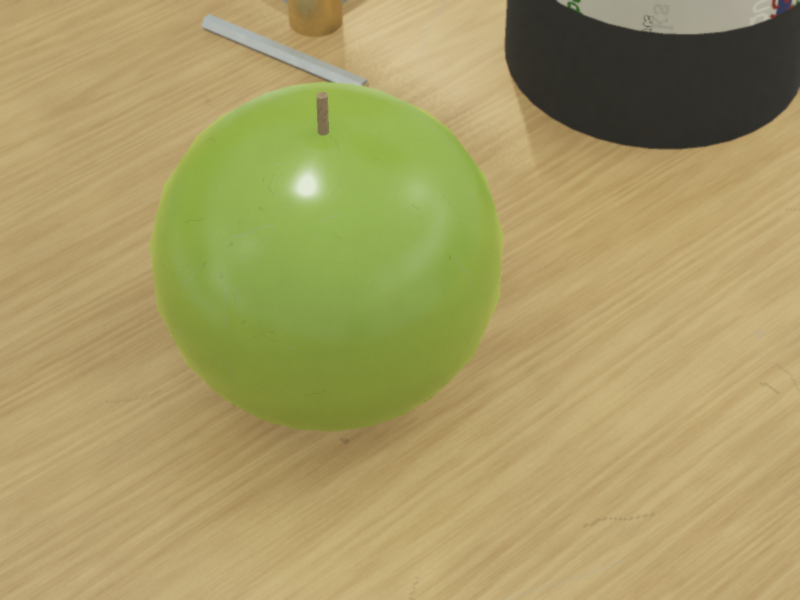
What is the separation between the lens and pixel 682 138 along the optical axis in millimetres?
517

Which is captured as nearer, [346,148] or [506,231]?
[346,148]

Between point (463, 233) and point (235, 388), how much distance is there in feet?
0.201

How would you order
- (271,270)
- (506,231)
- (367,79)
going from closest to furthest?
(271,270)
(506,231)
(367,79)

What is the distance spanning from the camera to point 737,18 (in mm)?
490

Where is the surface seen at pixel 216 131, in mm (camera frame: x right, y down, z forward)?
(-41, -38, 418)

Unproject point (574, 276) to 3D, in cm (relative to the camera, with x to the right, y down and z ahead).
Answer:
(4.5, -0.6, 48.4)

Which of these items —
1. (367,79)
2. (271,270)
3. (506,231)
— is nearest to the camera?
(271,270)

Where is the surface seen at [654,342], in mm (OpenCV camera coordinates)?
(64, 11, 467)

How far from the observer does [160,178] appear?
510 millimetres

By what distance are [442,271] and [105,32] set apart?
0.642 feet

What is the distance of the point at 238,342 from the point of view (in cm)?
40.3

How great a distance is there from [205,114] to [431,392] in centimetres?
14.3

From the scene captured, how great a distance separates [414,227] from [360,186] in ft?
0.048

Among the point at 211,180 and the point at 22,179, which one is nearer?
the point at 211,180

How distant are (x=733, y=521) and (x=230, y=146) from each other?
143 millimetres

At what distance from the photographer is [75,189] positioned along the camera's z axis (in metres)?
0.507

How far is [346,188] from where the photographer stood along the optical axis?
1.305 feet

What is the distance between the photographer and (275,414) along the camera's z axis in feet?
1.372

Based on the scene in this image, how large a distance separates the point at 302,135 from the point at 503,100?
0.456ft

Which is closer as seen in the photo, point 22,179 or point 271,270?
point 271,270

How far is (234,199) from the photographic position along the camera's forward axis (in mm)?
401

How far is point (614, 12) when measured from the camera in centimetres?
49.1
